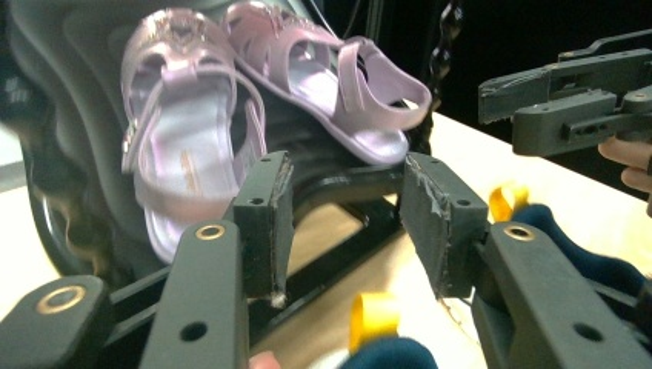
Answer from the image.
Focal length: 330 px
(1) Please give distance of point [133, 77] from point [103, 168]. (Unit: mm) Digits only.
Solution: 56
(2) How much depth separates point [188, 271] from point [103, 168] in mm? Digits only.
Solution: 131
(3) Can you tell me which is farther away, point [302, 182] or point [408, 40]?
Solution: point [408, 40]
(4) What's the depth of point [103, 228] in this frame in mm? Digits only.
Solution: 138
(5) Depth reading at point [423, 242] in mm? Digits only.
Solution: 94
